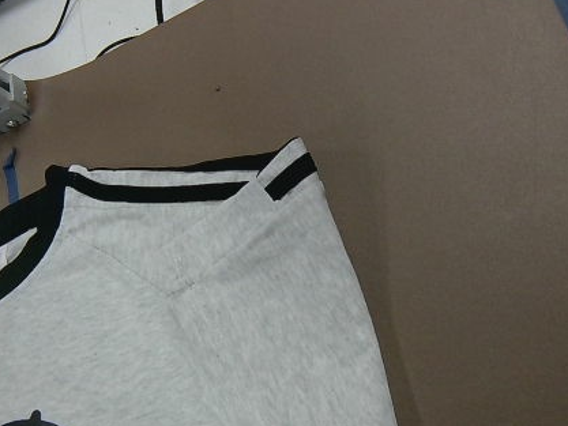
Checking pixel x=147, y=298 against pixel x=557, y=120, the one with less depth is pixel x=557, y=120.
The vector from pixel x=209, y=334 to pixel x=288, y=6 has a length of 230 millimetres.
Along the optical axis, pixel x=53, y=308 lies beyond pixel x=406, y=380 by 106 millimetres.
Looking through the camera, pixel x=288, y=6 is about 441 millimetres away.
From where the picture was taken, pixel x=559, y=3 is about 363 millimetres away.
